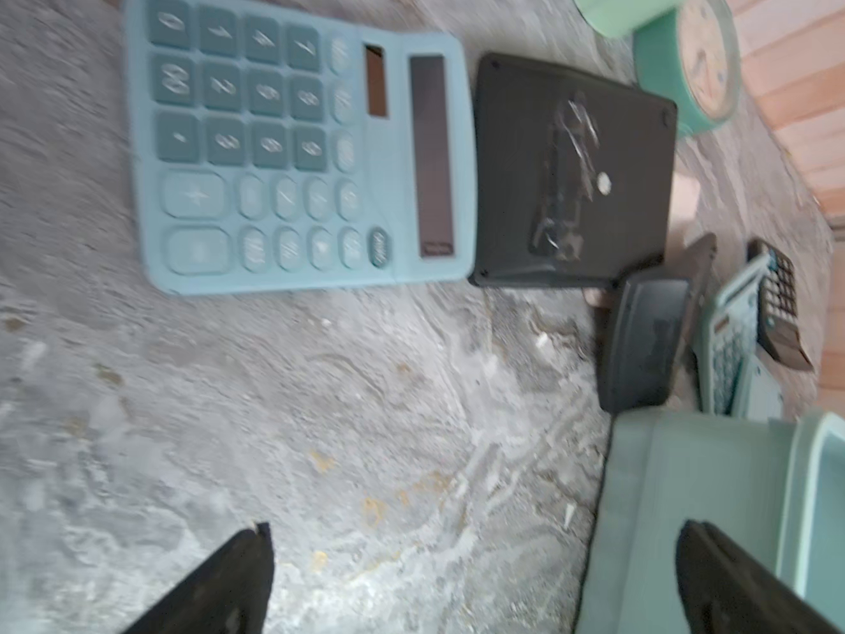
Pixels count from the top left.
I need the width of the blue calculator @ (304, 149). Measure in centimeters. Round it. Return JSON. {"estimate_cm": 14}
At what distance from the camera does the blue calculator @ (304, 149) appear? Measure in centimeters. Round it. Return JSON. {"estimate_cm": 19}
